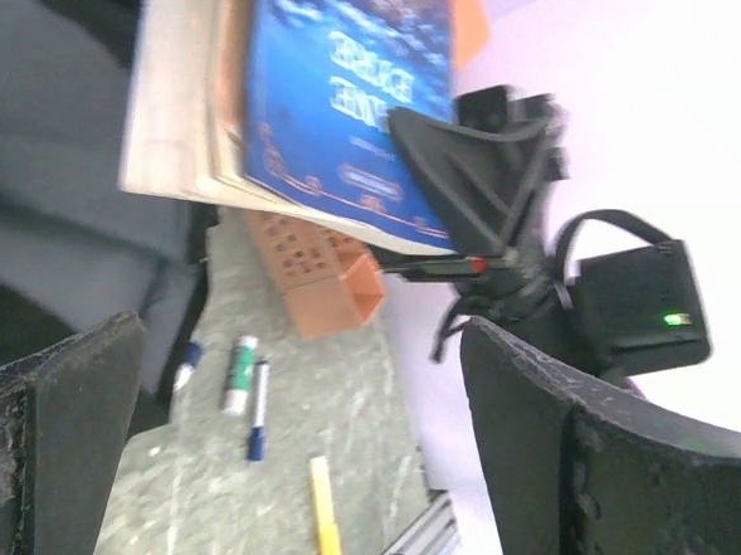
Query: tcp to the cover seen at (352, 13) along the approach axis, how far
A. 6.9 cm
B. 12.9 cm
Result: B.
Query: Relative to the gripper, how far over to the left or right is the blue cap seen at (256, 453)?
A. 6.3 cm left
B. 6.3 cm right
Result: A.
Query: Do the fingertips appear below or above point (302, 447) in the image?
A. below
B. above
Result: B.
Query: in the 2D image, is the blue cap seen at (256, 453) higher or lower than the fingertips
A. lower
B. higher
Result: A.
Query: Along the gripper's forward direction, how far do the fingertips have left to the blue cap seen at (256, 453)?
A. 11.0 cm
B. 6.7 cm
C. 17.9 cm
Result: A.
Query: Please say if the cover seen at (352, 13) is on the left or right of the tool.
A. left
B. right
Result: B.
